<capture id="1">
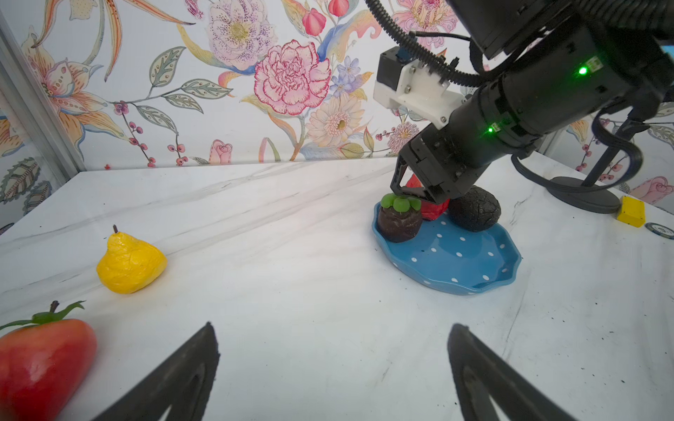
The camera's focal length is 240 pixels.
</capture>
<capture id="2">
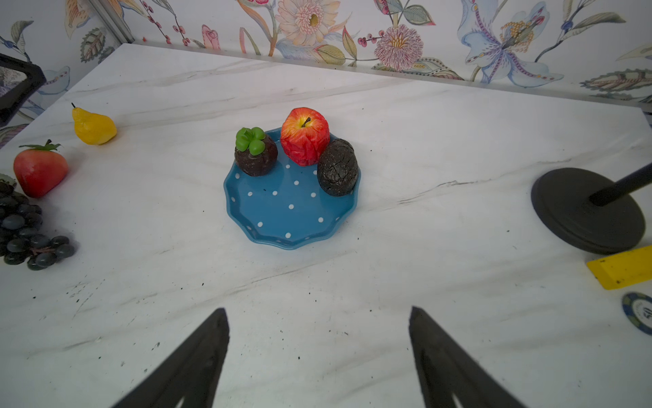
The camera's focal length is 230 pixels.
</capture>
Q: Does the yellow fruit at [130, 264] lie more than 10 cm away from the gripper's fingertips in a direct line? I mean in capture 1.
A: Yep.
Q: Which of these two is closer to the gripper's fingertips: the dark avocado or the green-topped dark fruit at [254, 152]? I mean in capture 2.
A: The dark avocado.
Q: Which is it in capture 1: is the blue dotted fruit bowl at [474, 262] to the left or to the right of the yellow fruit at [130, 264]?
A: Right.
